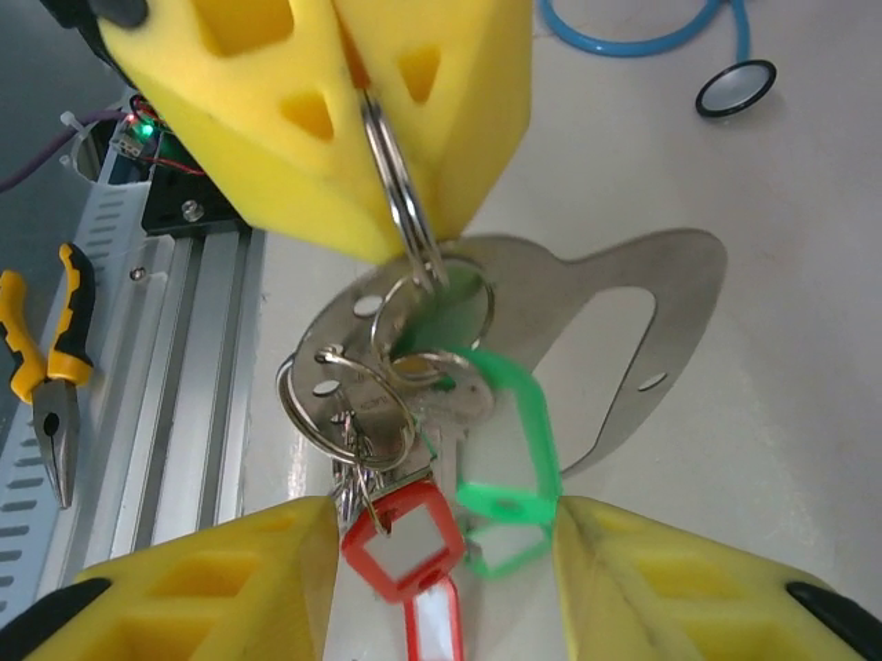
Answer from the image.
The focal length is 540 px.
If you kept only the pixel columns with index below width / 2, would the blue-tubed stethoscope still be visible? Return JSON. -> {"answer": "no"}
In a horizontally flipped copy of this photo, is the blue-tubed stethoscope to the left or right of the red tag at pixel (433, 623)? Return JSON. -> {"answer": "left"}
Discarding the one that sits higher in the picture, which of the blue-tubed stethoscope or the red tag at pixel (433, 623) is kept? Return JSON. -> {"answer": "the red tag"}
